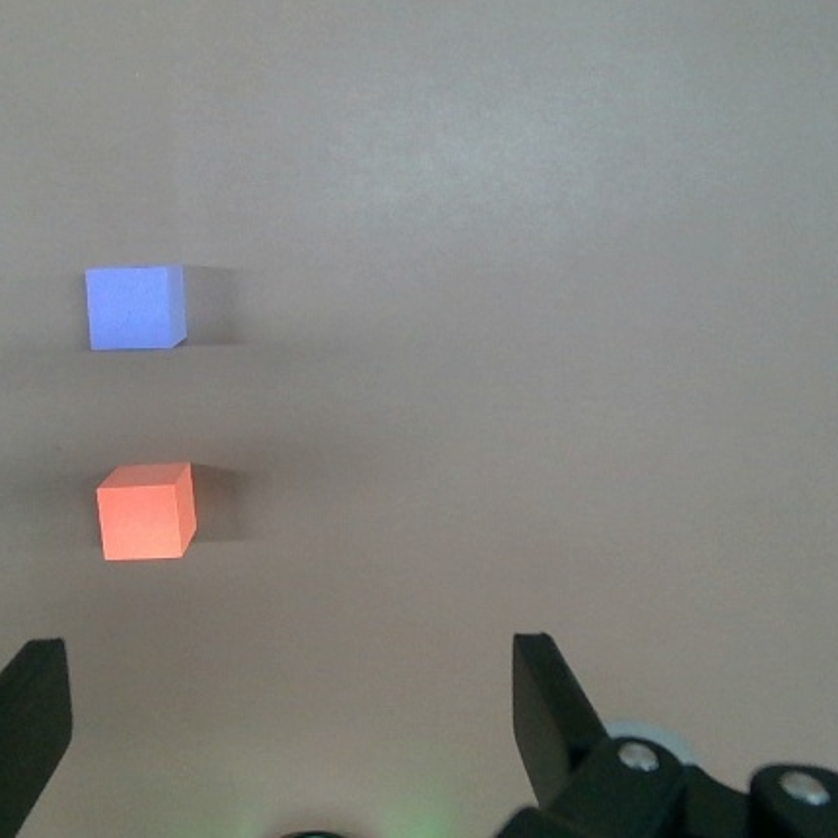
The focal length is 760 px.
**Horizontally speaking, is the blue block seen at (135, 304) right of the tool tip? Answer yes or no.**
No.

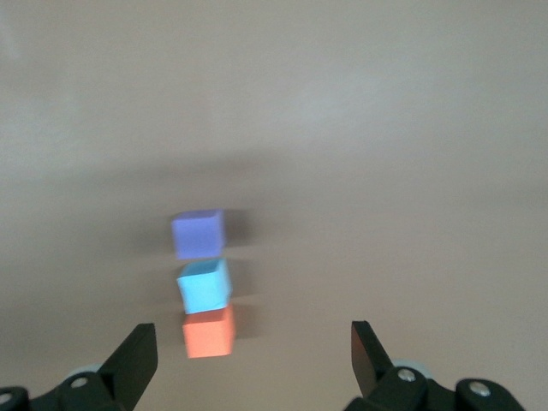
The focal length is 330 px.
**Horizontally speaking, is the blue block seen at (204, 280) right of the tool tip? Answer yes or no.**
No.

